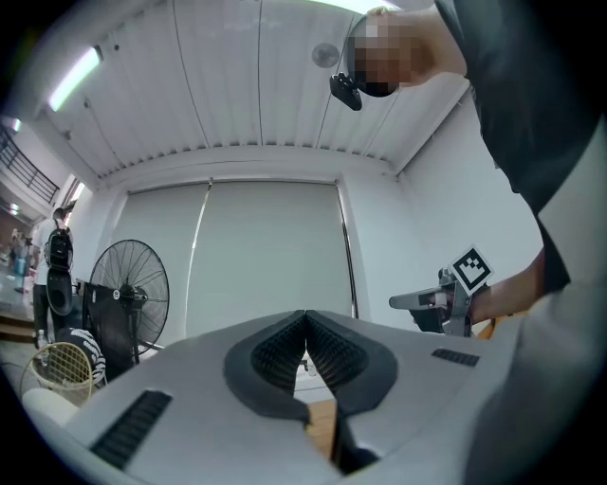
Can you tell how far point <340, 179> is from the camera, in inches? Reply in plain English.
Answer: In camera coordinates, point <340, 179> has a depth of 69.5 in.
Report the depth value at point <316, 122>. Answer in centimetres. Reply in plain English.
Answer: Measured from the camera, point <316, 122> is 134.1 cm away.
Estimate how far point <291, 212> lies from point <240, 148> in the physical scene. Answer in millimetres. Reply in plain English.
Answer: Between point <240, 148> and point <291, 212>, the distance is 1084 mm.
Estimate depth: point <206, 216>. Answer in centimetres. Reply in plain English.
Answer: In this image, the depth of point <206, 216> is roughly 145.5 cm.
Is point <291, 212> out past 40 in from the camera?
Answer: Yes
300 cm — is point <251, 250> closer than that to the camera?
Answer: Yes
